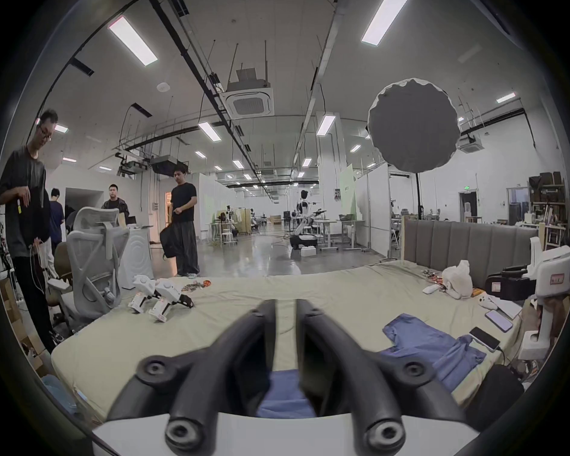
How much farther than point (323,270) is point (288,155) from the camera, in feet? 17.8 feet
Estimate, in the real 3D scene, the distance from point (323,270) to point (188,265). (Unit: feet) 7.2 feet
From where the camera stands, is point (166,193) or point (400,168) closer? point (400,168)
If I drew a straight line from point (166,193) to point (288,155), how long would it be, in feet? 20.0 feet
